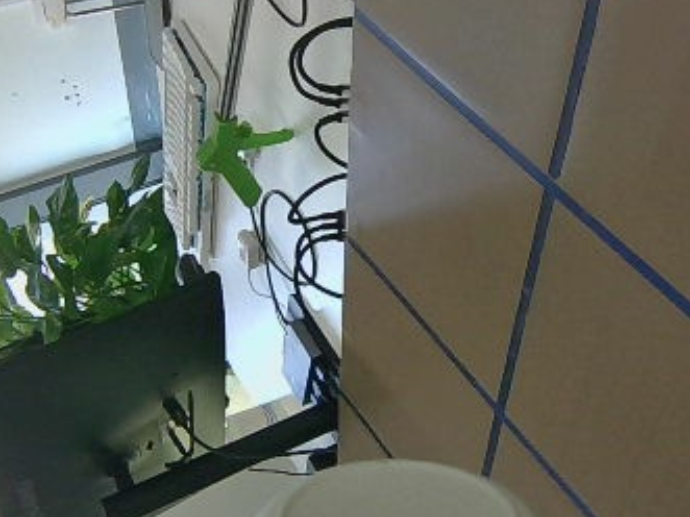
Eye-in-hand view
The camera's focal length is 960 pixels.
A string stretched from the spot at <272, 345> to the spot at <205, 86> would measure 0.41 m.
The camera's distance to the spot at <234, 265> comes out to 1.52 m.
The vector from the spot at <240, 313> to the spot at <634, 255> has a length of 1.07 m.
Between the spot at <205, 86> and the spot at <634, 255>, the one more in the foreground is the spot at <634, 255>.
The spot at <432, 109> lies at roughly 0.70 m from the camera.
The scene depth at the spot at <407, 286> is 0.85 m.
